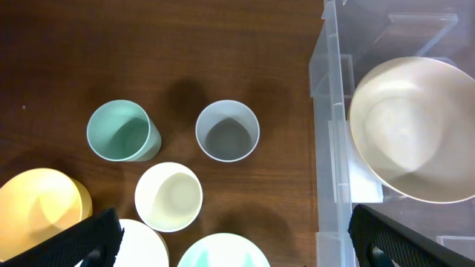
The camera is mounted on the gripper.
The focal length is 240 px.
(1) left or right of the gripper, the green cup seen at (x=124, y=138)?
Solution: Left
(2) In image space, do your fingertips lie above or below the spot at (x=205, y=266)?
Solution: Above
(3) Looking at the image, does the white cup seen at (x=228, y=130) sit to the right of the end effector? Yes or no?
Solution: No
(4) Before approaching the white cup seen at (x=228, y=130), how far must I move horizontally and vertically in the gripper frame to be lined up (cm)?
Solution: Left by 1.5 centimetres; down by 8.9 centimetres
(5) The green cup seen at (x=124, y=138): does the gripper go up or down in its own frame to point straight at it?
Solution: Down
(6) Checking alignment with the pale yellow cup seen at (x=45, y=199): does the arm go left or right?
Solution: Left
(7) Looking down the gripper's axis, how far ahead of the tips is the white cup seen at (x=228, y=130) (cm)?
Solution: About 26.9 centimetres
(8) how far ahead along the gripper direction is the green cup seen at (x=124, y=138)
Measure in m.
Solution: About 0.251 metres
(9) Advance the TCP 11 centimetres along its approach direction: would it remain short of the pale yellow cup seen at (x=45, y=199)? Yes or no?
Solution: Yes
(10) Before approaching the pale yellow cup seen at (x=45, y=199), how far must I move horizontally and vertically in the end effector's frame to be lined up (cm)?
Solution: Left by 28.0 centimetres; down by 16.6 centimetres
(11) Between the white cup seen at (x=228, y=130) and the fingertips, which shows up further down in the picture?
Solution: The fingertips
